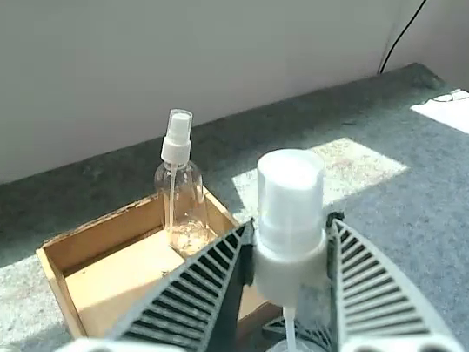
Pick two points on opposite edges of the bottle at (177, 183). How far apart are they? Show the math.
True size ≈ 4.0 cm
Edge pixels: (155, 187), (201, 180)
Size in the image = √((201 - 155)² + (187 - 180)²) = 47 px
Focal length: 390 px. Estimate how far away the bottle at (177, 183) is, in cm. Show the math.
Distance = focal length · true size / size in the image = 390 · 4.0 / 47 = 33.2 cm
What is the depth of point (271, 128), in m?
0.547
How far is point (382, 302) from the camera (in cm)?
9.2
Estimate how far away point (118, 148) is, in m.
0.493
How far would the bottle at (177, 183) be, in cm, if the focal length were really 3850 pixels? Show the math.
Distance = focal length · true size / size in the image = 3850 · 4.0 / 47 = 327.7 cm
